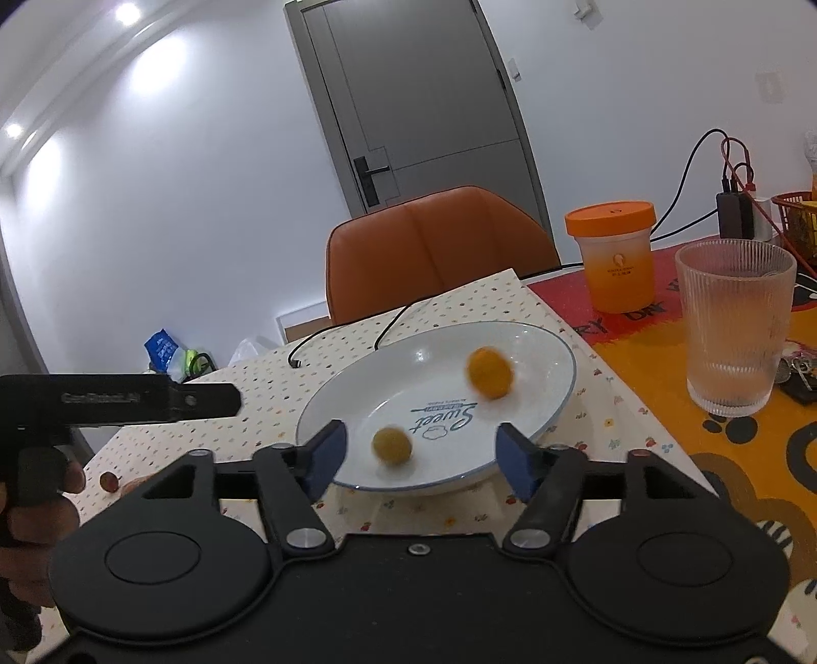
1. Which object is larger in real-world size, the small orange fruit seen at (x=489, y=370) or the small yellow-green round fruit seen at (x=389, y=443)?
The small orange fruit
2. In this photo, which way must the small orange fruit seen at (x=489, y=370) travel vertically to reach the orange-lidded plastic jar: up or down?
Up
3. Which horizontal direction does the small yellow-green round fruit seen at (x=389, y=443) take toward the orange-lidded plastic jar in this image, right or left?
Right
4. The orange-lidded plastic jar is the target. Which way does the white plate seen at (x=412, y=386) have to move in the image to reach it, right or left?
Right
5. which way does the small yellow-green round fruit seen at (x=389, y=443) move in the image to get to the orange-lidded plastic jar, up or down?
Up
